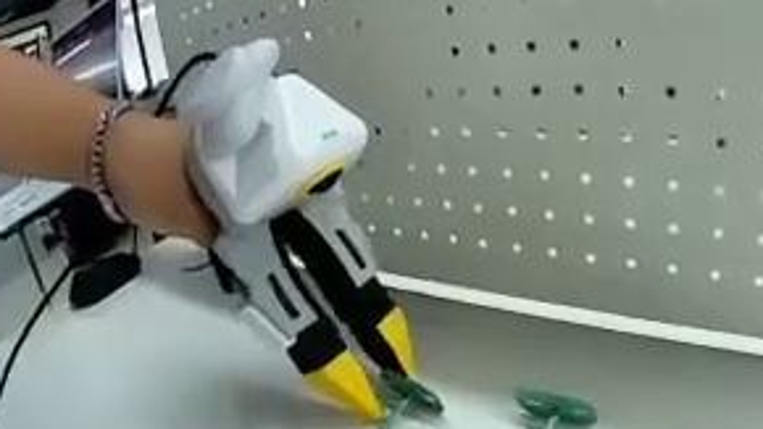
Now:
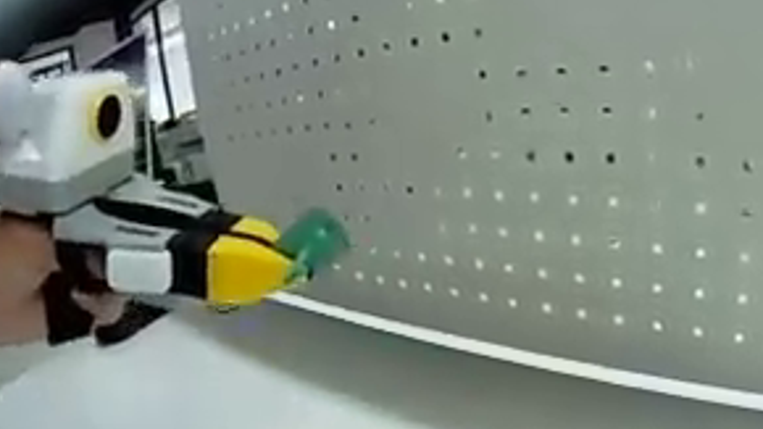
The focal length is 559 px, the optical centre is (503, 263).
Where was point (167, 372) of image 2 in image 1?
[140, 329]
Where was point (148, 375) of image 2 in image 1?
[122, 333]
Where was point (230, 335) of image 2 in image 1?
[201, 292]
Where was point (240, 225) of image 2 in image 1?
moved
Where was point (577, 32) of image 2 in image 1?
out of view
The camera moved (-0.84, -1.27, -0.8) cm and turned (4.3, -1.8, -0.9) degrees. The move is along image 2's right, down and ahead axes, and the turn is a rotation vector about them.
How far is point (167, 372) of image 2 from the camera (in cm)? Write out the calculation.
Same point in image 1: (140, 329)
Lens distortion: too large to triangulate
Depth by eye ≈ 44.5 cm
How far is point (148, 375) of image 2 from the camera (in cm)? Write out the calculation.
Same point in image 1: (122, 333)
Lens distortion: too large to triangulate
Depth by eye ≈ 44.1 cm
